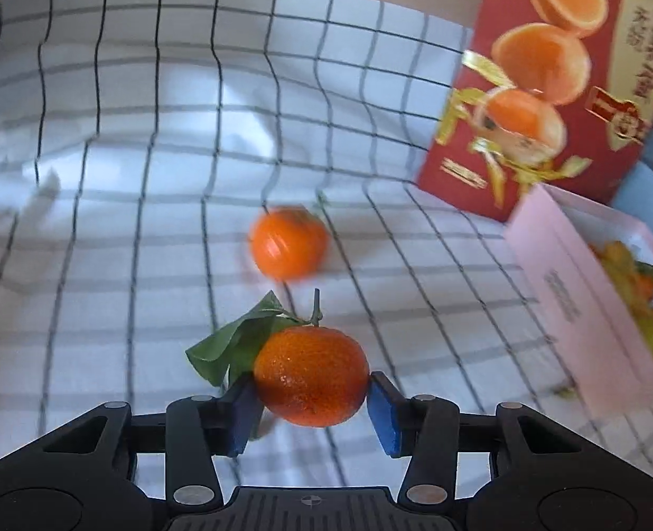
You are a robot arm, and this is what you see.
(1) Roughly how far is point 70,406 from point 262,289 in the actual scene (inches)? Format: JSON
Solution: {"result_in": 5.2}
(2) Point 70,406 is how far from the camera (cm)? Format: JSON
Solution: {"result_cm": 15.4}
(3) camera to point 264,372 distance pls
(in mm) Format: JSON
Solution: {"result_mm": 127}
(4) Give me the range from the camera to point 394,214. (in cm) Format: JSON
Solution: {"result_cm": 33.2}
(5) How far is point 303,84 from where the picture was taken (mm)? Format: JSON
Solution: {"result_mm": 308}
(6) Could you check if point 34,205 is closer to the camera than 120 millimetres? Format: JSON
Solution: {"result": false}
